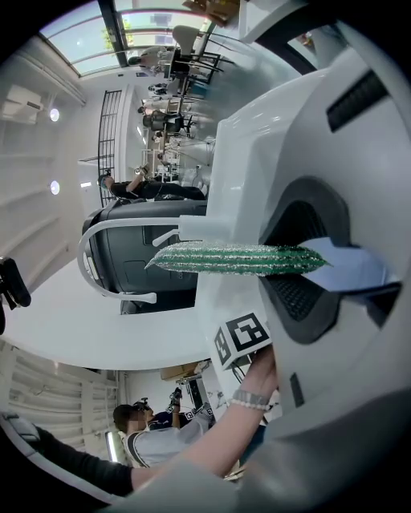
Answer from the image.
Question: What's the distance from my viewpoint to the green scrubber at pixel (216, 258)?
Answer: 0.087 meters

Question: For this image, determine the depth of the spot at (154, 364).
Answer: 0.385 meters

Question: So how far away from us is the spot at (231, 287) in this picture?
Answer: 0.355 meters

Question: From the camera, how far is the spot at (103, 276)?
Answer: 0.543 meters

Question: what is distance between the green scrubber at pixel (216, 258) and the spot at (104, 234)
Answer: 0.648 meters

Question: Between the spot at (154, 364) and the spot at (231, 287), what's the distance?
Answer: 0.457 meters

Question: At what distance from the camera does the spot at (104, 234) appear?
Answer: 0.496 meters

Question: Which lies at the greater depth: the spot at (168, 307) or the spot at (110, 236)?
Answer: the spot at (168, 307)

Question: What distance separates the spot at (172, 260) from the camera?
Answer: 0.092 meters

